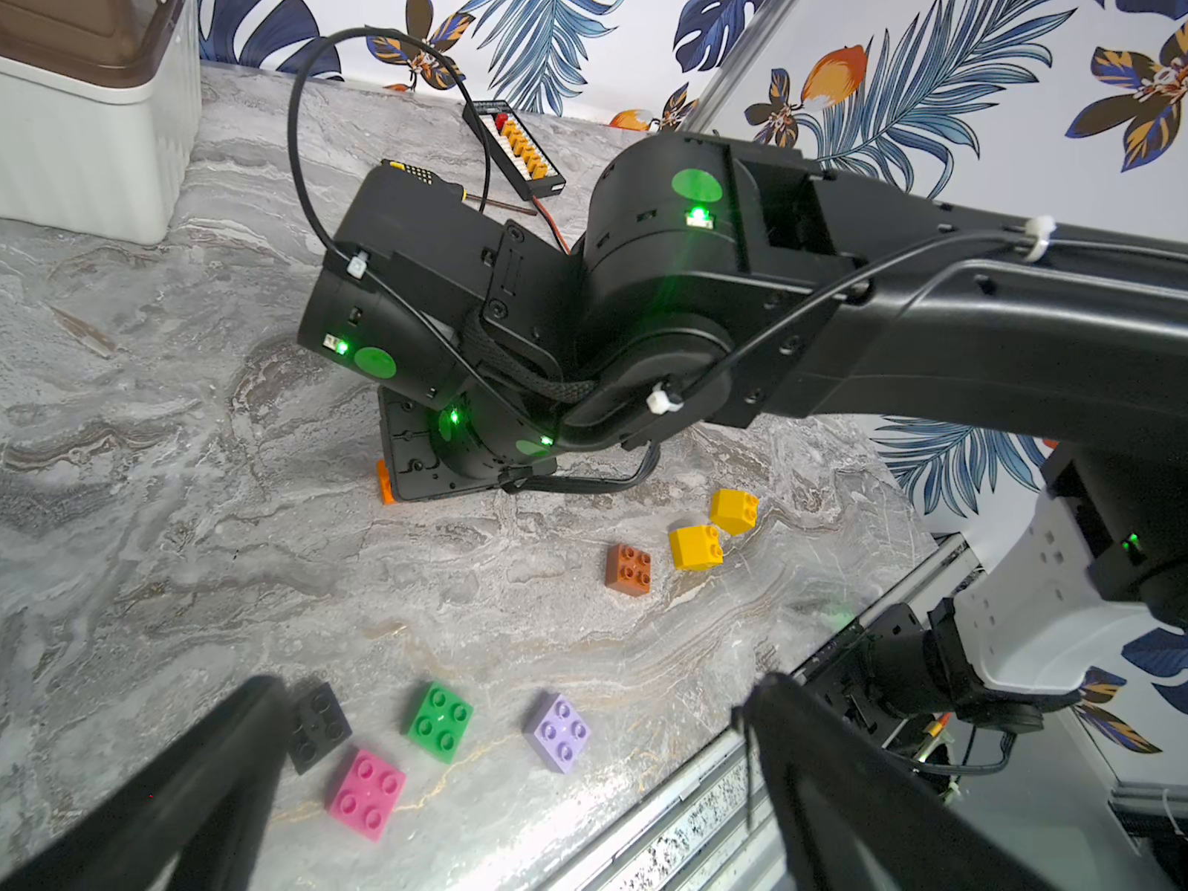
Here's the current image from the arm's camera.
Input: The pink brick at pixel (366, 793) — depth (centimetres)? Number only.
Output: 28.0
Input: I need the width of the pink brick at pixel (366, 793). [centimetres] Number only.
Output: 3.4
